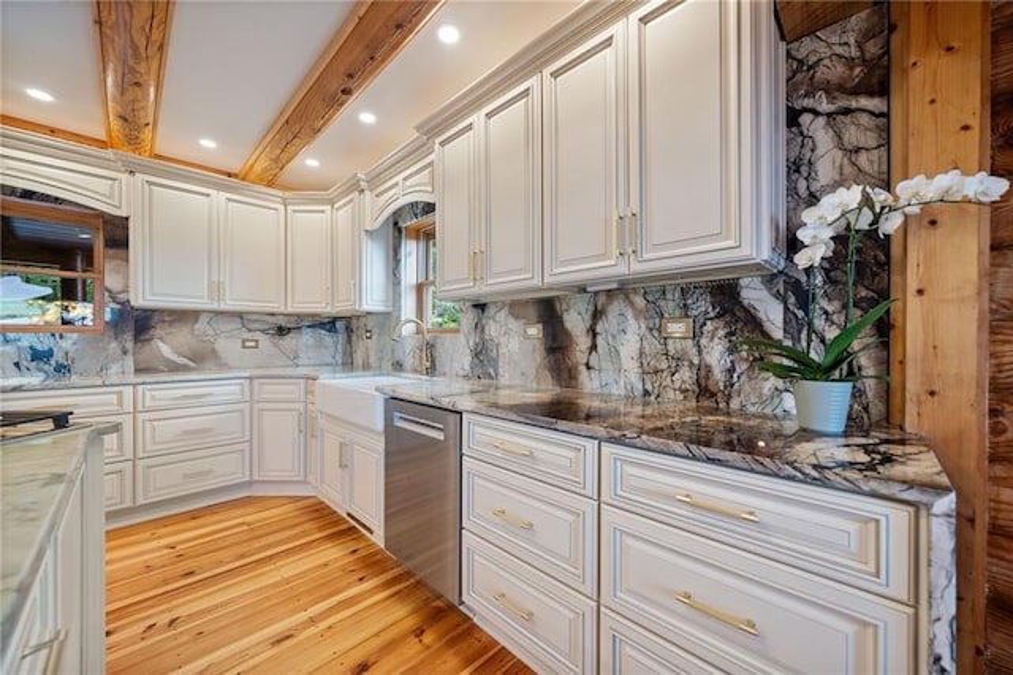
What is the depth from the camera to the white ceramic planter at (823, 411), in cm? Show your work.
Edge pixels: (792, 391), (852, 391)
True size across the line of sight ≈ 15.8 cm
Size in pixels = 852 − 792 = 60 px
Focal length ≈ 410 px
Distance from the camera = focal length × true size / size in pixels = 410 × 15.8 / 60 = 108.0 cm
